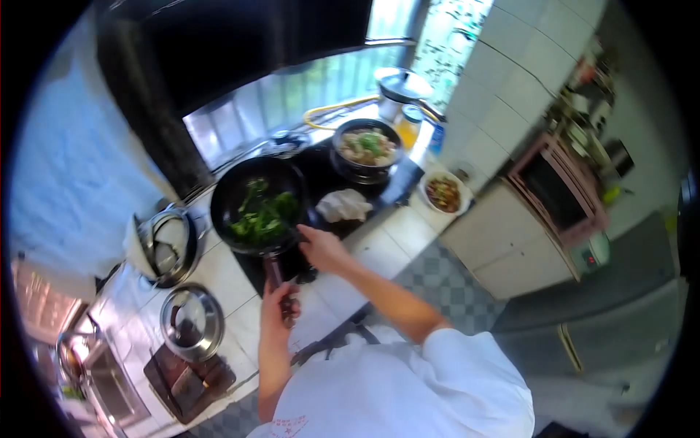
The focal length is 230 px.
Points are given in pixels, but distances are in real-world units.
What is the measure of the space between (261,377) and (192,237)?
46.8 cm

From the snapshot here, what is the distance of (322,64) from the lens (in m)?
0.769

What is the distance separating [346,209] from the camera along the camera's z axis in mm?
625

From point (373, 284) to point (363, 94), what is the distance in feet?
3.457

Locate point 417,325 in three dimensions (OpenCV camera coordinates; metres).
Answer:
(0.114, 0.179, 0.365)

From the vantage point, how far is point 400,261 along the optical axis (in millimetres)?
717

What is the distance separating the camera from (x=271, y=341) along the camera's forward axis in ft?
1.109

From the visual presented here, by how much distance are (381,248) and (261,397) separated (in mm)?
547

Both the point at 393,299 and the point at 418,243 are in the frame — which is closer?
the point at 393,299

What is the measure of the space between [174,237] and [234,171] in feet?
0.904

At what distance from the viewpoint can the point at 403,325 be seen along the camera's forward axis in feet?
1.240

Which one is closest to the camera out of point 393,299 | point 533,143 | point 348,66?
point 393,299

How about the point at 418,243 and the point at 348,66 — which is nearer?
the point at 418,243

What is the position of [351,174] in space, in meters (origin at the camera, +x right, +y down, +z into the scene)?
(-0.009, -0.173, 0.748)

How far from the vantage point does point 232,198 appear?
57.0cm

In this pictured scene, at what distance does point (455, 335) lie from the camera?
11.90 inches

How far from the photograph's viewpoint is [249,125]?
2.504 ft

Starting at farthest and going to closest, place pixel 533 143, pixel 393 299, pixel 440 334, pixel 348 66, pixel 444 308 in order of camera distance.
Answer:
pixel 444 308, pixel 348 66, pixel 533 143, pixel 393 299, pixel 440 334

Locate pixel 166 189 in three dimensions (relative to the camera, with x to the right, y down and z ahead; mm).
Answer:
(-621, -119, 545)

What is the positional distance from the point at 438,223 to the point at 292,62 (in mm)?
783

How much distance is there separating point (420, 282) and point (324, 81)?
1.296 metres

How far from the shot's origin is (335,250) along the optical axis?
39.3 cm
